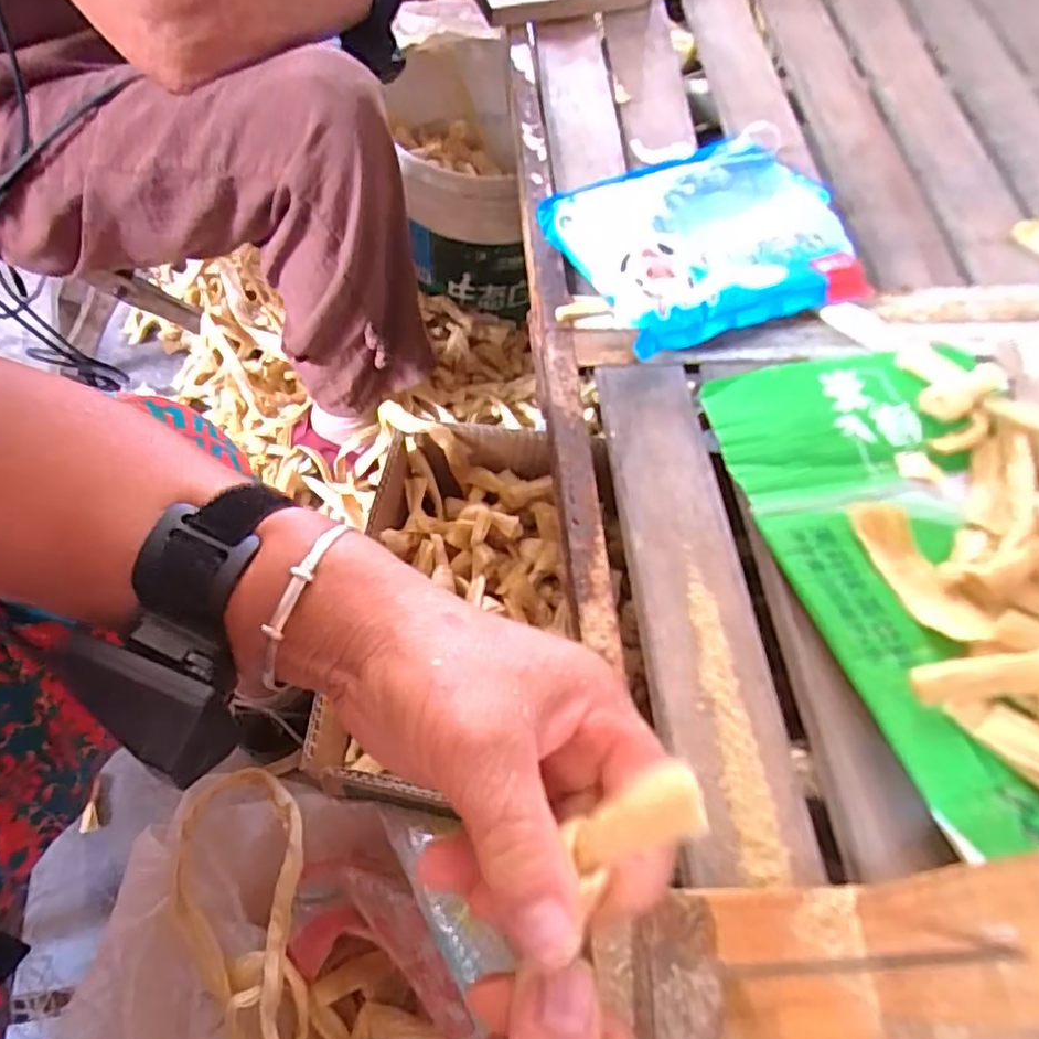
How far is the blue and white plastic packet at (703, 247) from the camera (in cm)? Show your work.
Endpoints: (576, 273), (828, 190)
Physical size ≈ 18.7 cm
Size in pixels = √((828 - 576)² + (273 - 190)²) = 265 px
Focal length ≈ 670 px
Depth = focal length × physical size / size in pixels = 670 × 18.7 / 265 = 47.3 cm
